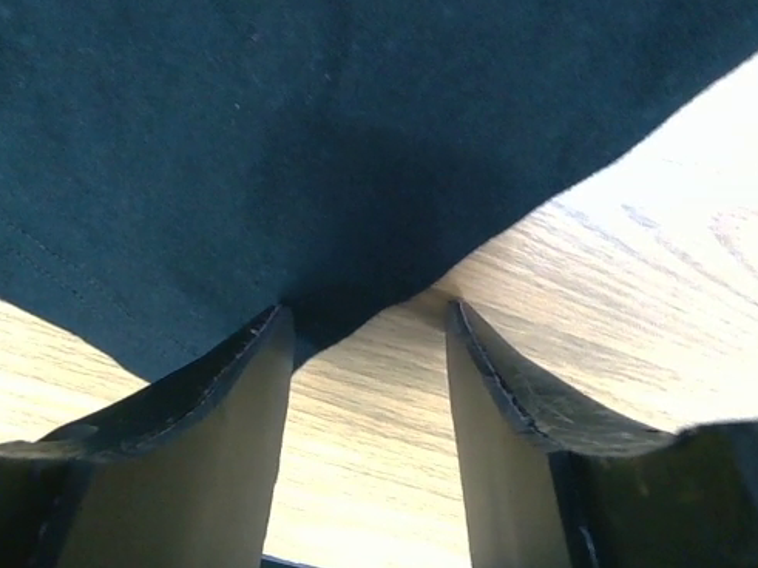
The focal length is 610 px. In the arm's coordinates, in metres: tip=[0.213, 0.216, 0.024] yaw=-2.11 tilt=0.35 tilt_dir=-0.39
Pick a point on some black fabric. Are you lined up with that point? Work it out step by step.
Black fabric: pixel (198, 94)
Spot straight below the gripper: (367, 316)
Gap right in the image ≈ -0.030 m
Gap up in the image ≈ 0.056 m
Image right, in the arm's axes = (cos(yaw), sin(yaw)) = (cos(-2.11), sin(-2.11)) = (-0.513, -0.858)
Image up, in the arm's axes = (-sin(yaw), cos(yaw)) = (0.858, -0.513)
Move = gap right · image right + gap up · image up = -0.030 · (-0.513, -0.858) + 0.056 · (0.858, -0.513) = (0.063, -0.003) m
Goal = tip + move = (0.213, 0.216) + (0.063, -0.003) = (0.276, 0.213) m
Distance to move = √(0.063² + (-0.003)²) = 0.063 m
Lined up (within 0.02 m)? 0.063 ≥ 0.02, so no
